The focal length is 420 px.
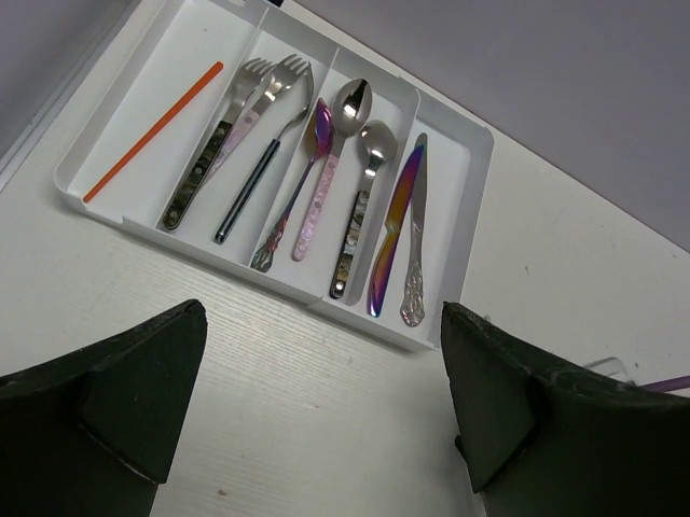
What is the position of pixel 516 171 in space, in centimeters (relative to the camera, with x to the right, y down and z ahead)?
(23.5, -11.8, 54.9)

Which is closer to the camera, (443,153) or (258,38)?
(258,38)

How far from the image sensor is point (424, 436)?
1.346 ft

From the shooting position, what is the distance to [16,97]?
349 mm

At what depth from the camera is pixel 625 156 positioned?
0.527 metres

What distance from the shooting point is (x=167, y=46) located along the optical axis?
405mm

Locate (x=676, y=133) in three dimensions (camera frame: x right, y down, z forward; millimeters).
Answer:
(386, -148, 476)

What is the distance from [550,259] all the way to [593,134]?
0.527 feet

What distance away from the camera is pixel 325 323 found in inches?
15.77

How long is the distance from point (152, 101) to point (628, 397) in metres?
0.423

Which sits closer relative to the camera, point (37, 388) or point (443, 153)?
point (37, 388)

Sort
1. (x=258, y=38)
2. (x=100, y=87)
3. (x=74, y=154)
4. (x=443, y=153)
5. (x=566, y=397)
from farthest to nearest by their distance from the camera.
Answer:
1. (x=443, y=153)
2. (x=258, y=38)
3. (x=100, y=87)
4. (x=74, y=154)
5. (x=566, y=397)

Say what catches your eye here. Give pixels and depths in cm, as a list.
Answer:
- white rectangular plastic cutlery tray (458, 206): 49.4 cm
- iridescent knife (394, 221): 45.2 cm
- iridescent purple spoon (320, 117): 43.0 cm
- pink handle (315, 215): 41.5 cm
- silver knife (417, 242): 45.9 cm
- dark handle (374, 139): 45.8 cm

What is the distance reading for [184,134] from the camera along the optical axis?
1.283ft

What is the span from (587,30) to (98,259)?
0.495m

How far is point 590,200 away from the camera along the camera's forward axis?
1.939ft

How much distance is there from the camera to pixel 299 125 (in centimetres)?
43.6

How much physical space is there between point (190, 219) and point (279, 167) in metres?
0.101
